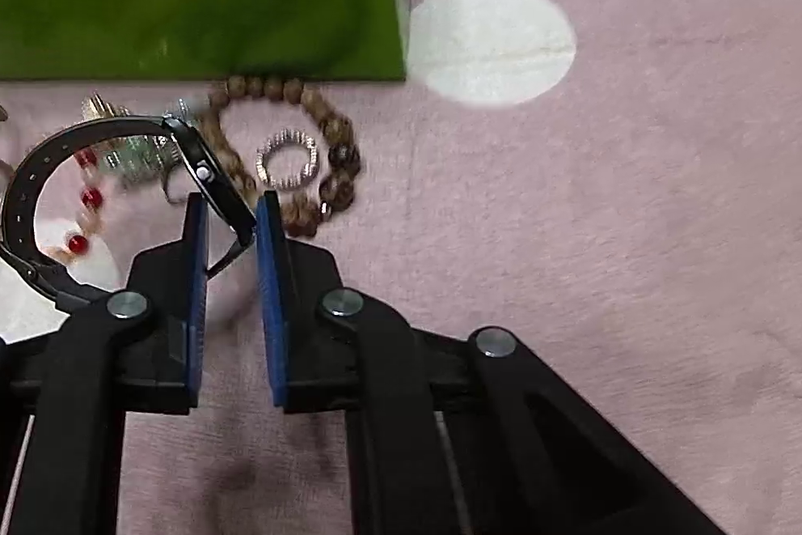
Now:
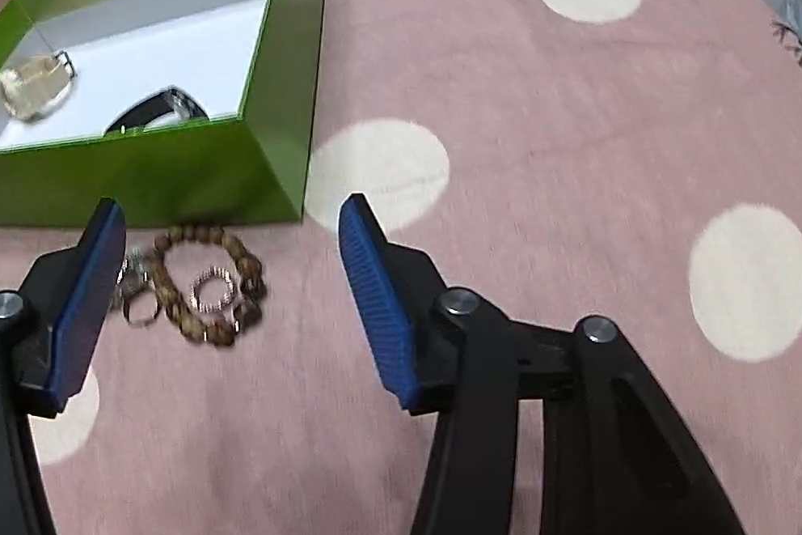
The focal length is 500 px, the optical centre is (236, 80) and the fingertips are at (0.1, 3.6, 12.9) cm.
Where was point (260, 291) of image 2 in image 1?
[356, 163]
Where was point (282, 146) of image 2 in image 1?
out of view
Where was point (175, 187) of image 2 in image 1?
[238, 31]
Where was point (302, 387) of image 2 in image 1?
[411, 291]
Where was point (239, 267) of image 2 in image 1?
[327, 132]
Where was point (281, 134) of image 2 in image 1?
out of view
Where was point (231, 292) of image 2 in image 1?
[314, 163]
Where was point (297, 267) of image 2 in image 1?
[401, 137]
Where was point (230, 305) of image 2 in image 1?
[314, 179]
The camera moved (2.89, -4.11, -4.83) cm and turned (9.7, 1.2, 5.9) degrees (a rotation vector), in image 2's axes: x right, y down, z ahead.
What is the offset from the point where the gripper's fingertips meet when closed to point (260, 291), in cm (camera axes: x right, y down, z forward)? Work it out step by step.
Same point in image 1: (356, 163)
Lens distortion: small
Corrected for the turn = (356, 163) rotated by (-9.7, -1.2, -5.9) degrees = (362, 240)
Shift in x = 362 - 260 = 102 px
Pixels from centre = 362 - 236 = 126 px
Depth = (focal length · move right - pixels from centre · move ahead) / shift = (500 · 2.89 - 126 · (-4.83)) / 102 = (1445 - (-608.58)) / 102 = 2053.58 / 102 = 20.1 cm
Right of the camera ≈ 1.1 cm
Down from the camera ≈ 9.0 cm
From the fingertips = (right, down, depth) - fingertips = (1.1, 9.0, 20.1) - (0.1, 3.6, 12.9) = (1.0, 5.4, 7.2) cm
If I closed now, would that point be between the fingertips? no
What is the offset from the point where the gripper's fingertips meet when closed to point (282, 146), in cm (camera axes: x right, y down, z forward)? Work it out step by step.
Same point in image 1: out of view, so can't triangulate
Depth by eye ≈ 21.3 cm
Right of the camera = (x - centre x) · depth / focal length = (282 - 236) · 21.3 / 500 = 2.0 cm
Down from the camera = (y - centre y) · depth / focal length = (146 - 80) · 21.3 / 500 = 2.8 cm
From the fingertips = (right, down, depth) - fingertips = (2.0, 2.8, 21.3) - (0.1, 3.6, 12.9) = (1.9, -0.8, 8.4) cm
If I closed now, would that point be between the fingertips? no
